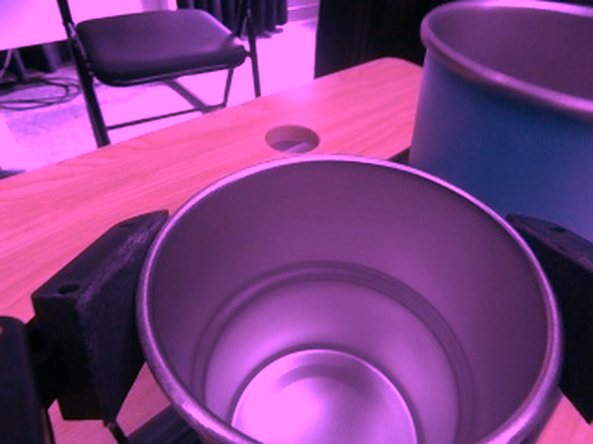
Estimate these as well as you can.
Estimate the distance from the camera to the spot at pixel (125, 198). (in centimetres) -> around 29.4 centimetres
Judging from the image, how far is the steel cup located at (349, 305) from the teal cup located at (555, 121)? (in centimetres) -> around 7.0 centimetres
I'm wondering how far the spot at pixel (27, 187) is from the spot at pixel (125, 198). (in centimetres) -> around 7.6 centimetres
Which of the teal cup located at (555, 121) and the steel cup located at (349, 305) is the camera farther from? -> the steel cup
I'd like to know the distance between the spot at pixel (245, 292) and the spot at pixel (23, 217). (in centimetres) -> around 24.2 centimetres
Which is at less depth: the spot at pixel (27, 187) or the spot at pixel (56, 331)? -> the spot at pixel (56, 331)
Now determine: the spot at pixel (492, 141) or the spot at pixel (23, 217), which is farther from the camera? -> the spot at pixel (23, 217)
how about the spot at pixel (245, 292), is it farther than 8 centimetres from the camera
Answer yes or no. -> yes
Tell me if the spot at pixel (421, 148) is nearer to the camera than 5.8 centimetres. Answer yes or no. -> no
